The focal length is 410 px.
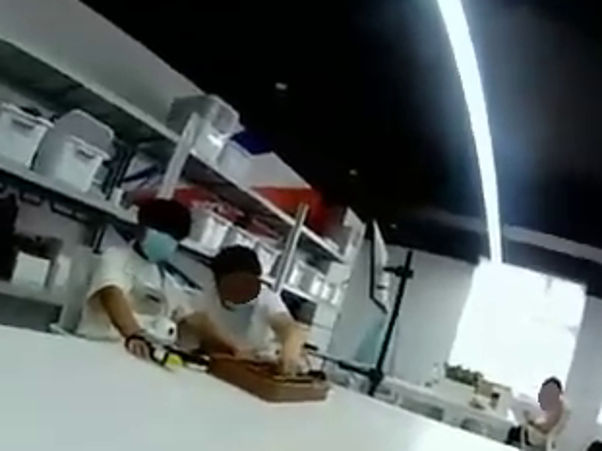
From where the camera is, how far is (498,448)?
3.913 ft

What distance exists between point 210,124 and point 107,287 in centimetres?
164.0

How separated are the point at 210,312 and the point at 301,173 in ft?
10.581

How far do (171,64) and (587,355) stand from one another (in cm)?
589.5

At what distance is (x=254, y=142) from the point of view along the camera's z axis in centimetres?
395.4

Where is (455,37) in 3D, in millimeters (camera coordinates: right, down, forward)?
(777, -996, 1836)

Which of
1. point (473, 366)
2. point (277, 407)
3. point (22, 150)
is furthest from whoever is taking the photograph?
point (473, 366)

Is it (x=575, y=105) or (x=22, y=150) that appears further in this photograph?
(x=575, y=105)

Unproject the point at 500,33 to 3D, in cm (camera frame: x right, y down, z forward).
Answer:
(121.6, -125.8, 213.6)

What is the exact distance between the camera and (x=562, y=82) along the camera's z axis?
223.6 centimetres

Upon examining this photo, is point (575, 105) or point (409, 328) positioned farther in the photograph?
point (409, 328)

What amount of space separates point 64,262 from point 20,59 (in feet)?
3.916

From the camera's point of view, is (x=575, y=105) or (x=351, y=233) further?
(x=351, y=233)

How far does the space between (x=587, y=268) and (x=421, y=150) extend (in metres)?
3.004

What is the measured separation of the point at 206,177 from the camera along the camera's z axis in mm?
2981

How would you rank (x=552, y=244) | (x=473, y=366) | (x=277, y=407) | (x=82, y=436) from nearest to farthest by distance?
(x=82, y=436) → (x=277, y=407) → (x=552, y=244) → (x=473, y=366)

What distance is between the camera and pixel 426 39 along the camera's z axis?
234.9 cm

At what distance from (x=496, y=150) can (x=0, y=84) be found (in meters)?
3.745

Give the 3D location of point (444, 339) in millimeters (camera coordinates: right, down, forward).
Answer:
(2029, 1519, 5331)

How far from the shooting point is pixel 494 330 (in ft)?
16.761

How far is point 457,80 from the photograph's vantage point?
2.643 metres

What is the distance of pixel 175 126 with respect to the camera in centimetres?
272.0

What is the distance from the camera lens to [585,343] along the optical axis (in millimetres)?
4486
